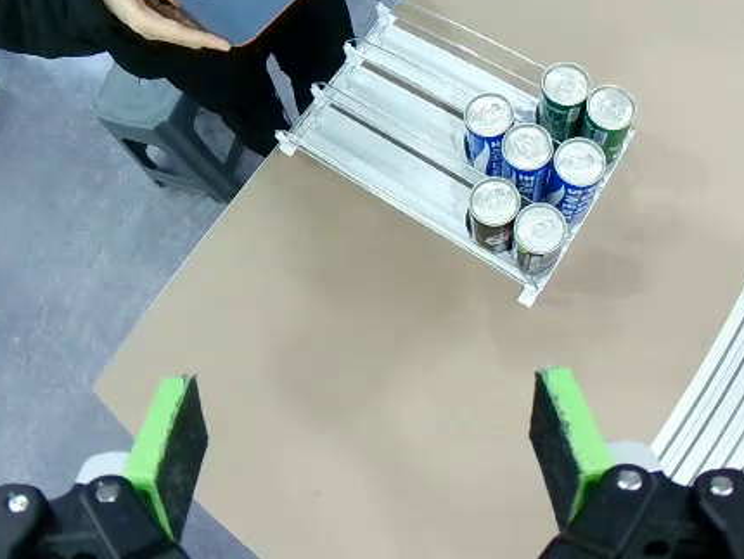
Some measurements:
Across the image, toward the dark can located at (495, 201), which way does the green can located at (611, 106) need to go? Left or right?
Left

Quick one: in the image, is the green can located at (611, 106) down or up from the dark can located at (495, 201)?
Up

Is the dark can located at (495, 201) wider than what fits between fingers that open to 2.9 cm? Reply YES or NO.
YES

